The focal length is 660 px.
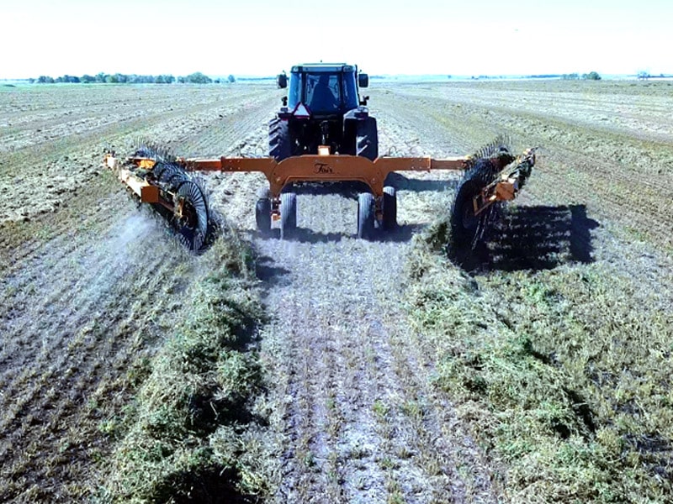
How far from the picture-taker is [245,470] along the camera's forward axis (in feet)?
12.9

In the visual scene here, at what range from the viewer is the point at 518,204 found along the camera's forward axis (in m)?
11.0

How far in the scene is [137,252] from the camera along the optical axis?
326 inches

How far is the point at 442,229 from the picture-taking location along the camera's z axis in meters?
8.13

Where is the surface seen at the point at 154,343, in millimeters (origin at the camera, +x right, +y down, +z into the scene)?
(-1591, 797, 5734)

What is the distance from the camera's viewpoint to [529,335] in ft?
19.2

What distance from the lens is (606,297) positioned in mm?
6762

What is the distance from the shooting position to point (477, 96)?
53594 mm

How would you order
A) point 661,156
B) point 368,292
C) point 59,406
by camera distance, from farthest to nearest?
point 661,156 > point 368,292 > point 59,406

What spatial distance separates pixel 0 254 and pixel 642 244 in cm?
834

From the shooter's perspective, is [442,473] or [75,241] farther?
[75,241]

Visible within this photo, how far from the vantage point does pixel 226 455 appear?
13.2 feet

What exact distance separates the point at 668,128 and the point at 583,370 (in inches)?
893

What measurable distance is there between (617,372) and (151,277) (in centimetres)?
486

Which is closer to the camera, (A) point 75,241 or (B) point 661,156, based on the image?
(A) point 75,241

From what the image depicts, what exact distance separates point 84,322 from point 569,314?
4.61 m

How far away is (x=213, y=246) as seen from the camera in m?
7.73

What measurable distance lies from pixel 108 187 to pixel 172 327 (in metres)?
7.68

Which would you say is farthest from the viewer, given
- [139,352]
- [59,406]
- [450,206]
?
[450,206]

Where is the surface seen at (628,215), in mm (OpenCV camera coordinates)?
(4635, -580, 10406)

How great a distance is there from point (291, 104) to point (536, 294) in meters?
6.01

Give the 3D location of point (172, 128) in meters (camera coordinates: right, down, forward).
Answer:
(-6.43, -4.88, 25.80)
